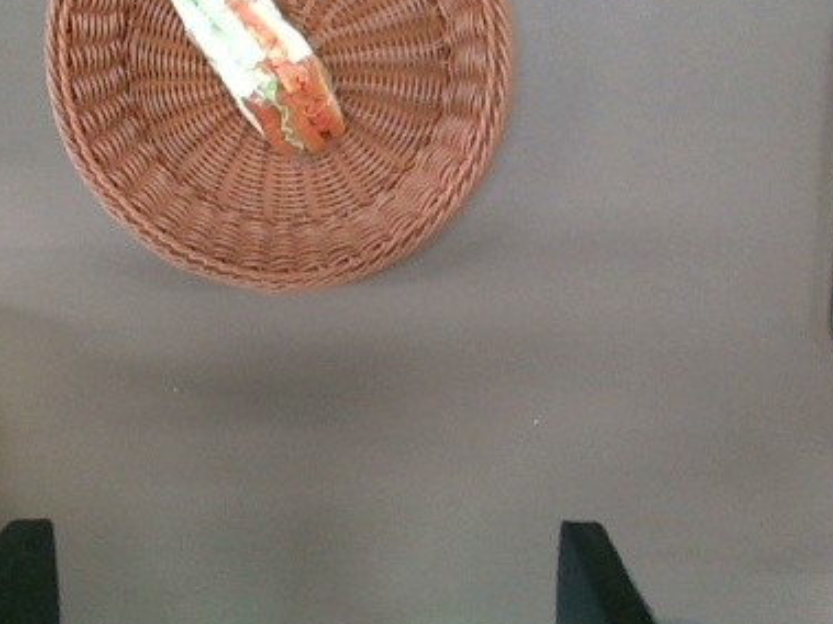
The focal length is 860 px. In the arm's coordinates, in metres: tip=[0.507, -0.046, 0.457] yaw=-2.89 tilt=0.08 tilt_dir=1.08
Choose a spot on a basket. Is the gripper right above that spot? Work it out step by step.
Basket: pixel (394, 163)
Where the gripper would land: (388, 198)
Error right in the picture ≈ 0.004 m
Error up in the picture ≈ 0.023 m
Picture right, in the arm's axes = (cos(yaw), sin(yaw)) = (cos(-2.89), sin(-2.89)) = (-0.969, -0.249)
Picture up, in the arm's axes = (-sin(yaw), cos(yaw)) = (0.249, -0.969)
Move = error right × picture right + error up × picture up = 0.004 × (-0.969, -0.249) + 0.023 × (0.249, -0.969) = (0.002, -0.023) m
New position = tip + move = (0.507, -0.046) + (0.002, -0.023) = (0.509, -0.069) m
Length of the move = √(0.002² + (-0.023)²) = 0.023 m
Lined up (within 0.02 m)? 0.023 ≥ 0.02, so no
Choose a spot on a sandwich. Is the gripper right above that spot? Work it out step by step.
Sandwich: pixel (253, 45)
Where the gripper would land: (388, 198)
Error right in the picture ≈ -0.071 m
Error up in the picture ≈ 0.100 m
Picture right, in the arm's axes = (cos(yaw), sin(yaw)) = (cos(-2.89), sin(-2.89)) = (-0.969, -0.249)
Picture up, in the arm's axes = (-sin(yaw), cos(yaw)) = (0.249, -0.969)
Move = error right × picture right + error up × picture up = -0.071 × (-0.969, -0.249) + 0.100 × (0.249, -0.969) = (0.094, -0.079) m
New position = tip + move = (0.507, -0.046) + (0.094, -0.079) = (0.601, -0.125) m
Length of the move = √(0.094² + (-0.079)²) = 0.123 m
Lined up (within 0.02 m)? 0.123 ≥ 0.02, so no
